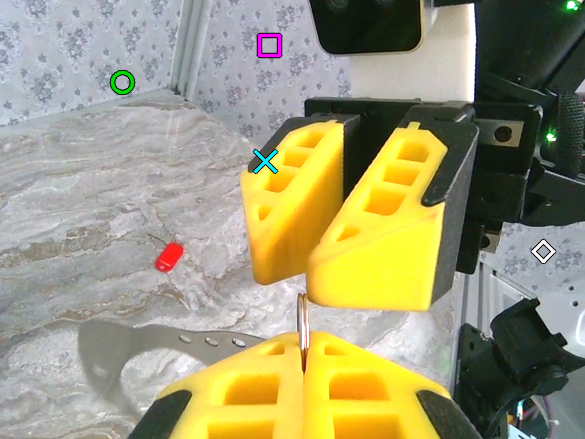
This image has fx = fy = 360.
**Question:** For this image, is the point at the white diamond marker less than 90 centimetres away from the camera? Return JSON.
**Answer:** {"answer": true}

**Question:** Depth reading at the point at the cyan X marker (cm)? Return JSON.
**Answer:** {"answer_cm": 12.5}

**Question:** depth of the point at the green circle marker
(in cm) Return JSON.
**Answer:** {"answer_cm": 69.9}

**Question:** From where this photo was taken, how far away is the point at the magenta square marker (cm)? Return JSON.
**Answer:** {"answer_cm": 72.7}

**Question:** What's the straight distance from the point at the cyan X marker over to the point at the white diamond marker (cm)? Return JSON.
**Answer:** {"answer_cm": 73.3}

